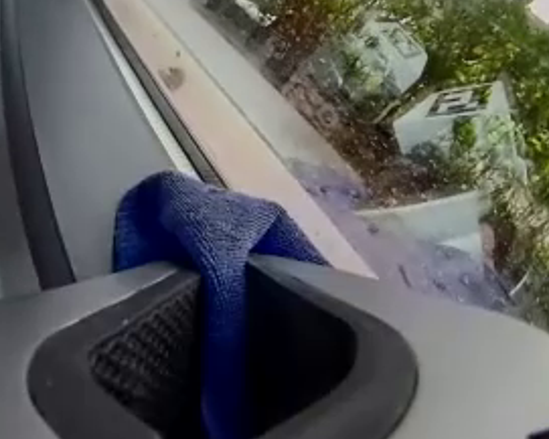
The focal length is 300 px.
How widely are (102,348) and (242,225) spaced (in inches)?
2.41

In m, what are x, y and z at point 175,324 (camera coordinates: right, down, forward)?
(-0.029, 0.033, 0.093)

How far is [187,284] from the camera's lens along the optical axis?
0.096 m

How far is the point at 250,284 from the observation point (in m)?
0.107

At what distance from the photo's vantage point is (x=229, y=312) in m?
0.105

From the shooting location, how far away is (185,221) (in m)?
0.105

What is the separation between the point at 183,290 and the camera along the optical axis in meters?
0.095

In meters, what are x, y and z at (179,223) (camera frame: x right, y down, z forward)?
(-0.032, 0.002, 0.104)

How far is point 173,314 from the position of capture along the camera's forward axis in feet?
0.299

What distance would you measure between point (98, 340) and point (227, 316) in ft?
0.159

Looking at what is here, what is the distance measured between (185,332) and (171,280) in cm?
2.0

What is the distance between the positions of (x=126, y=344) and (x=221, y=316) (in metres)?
0.037

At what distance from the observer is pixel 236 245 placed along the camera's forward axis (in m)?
0.108

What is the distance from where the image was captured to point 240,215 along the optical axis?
0.112m

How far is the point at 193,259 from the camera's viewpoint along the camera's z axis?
103 millimetres

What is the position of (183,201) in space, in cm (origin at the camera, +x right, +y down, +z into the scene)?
(-3.2, -0.5, 10.6)
